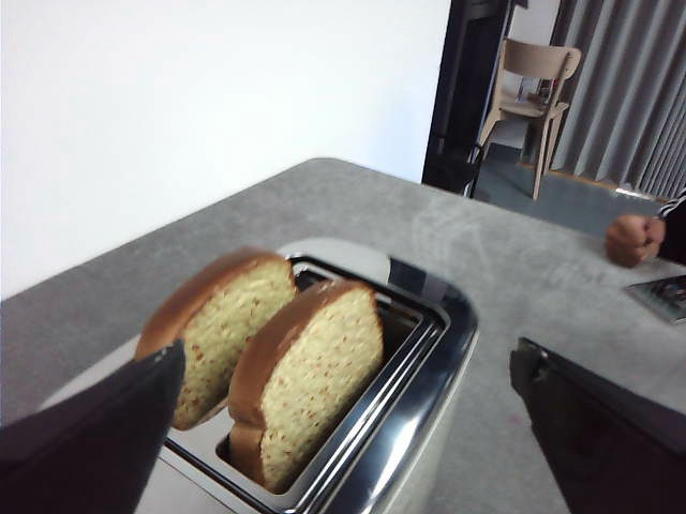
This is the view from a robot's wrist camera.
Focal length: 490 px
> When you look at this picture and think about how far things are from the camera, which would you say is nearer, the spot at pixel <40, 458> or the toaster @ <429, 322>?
spot at pixel <40, 458>
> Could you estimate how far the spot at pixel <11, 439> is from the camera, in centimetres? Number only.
8.2
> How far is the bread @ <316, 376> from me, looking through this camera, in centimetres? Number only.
23.2
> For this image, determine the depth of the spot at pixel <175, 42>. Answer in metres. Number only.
0.628
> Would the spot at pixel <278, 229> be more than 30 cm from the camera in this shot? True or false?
True.
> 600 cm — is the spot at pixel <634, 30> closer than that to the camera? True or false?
True.
